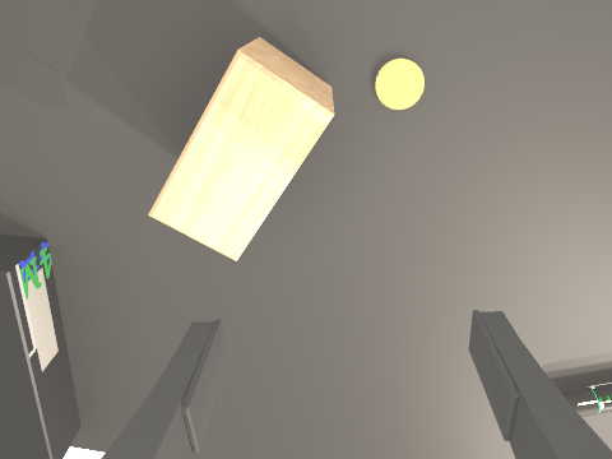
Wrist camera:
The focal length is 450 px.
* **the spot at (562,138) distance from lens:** 17.7 cm.
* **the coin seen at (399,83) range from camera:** 16.8 cm.
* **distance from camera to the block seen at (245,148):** 13.3 cm.
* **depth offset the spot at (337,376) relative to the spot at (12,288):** 5.3 cm.
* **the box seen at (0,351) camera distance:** 19.8 cm.
